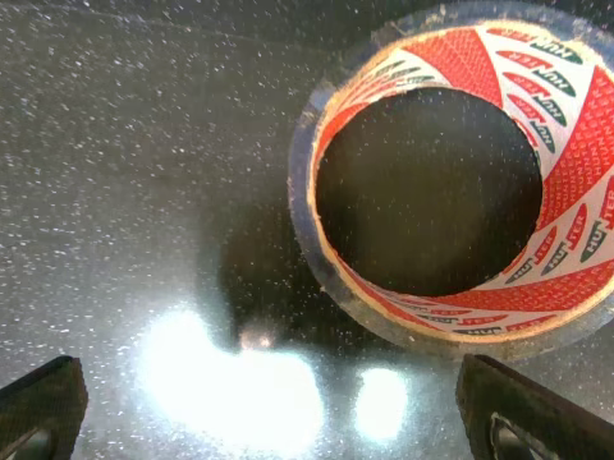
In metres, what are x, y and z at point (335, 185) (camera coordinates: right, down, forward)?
(0.010, -0.016, 0.156)

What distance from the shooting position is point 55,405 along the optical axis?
0.079 m

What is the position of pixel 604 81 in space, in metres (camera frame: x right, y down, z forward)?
(0.069, -0.035, 0.104)

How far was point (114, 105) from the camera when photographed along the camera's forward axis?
161 mm

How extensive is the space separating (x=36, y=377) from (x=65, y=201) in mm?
103

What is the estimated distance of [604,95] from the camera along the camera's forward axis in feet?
0.347

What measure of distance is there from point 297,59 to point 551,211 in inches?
4.06

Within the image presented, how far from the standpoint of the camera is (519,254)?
0.500ft

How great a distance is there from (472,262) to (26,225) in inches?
6.87

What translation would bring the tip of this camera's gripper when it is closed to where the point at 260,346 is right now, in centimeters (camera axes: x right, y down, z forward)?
(-1.0, 1.3, 6.0)

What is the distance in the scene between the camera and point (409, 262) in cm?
15.6

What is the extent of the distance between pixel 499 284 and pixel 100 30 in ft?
0.580

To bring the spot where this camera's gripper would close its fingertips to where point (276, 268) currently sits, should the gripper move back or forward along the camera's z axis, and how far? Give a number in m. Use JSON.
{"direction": "forward", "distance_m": 0.060}

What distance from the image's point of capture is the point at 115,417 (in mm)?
161

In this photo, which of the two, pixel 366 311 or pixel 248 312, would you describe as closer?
pixel 366 311

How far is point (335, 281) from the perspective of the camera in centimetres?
10.4

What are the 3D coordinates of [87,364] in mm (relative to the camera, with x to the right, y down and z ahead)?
(-88, 55, 161)

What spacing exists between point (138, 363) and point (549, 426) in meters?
0.140

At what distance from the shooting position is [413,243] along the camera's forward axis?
0.156 m

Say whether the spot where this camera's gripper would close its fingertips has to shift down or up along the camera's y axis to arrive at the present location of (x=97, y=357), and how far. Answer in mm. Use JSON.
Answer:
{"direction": "down", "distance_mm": 20}

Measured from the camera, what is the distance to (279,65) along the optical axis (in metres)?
0.158

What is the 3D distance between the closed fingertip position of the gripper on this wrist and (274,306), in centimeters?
6.0

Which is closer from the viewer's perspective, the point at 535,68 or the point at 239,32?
the point at 535,68
